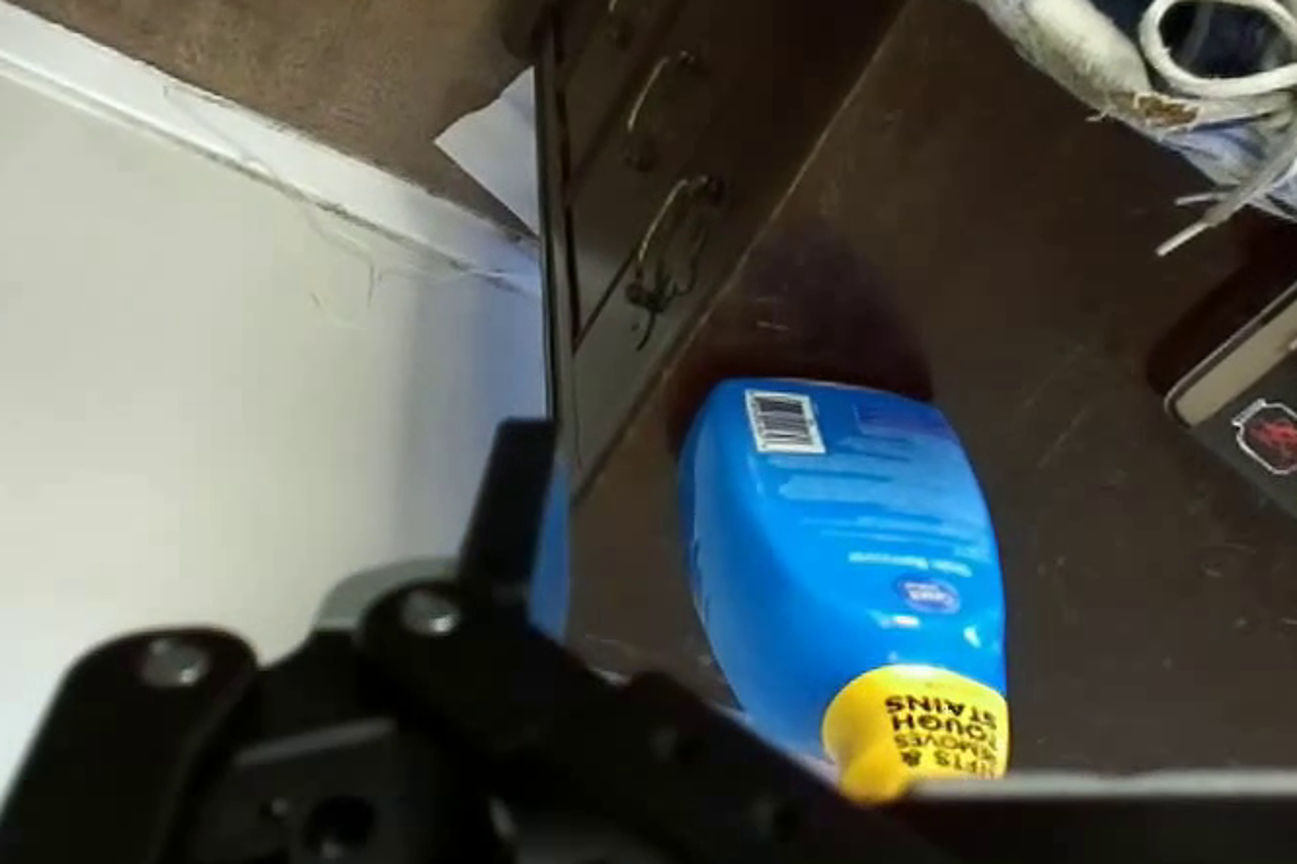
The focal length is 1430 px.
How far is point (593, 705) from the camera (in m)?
0.096
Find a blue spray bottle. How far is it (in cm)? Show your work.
Location: (847, 552)
Endpoints: (696, 606), (998, 559)
Apparent size = √((998 − 696)² + (606 − 559)²) = 306 px
True size ≈ 10.9 cm
Depth = focal length × true size / apparent size = 1430 × 10.9 / 306 = 50.9 cm
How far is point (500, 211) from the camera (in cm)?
140.7
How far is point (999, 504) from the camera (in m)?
0.620
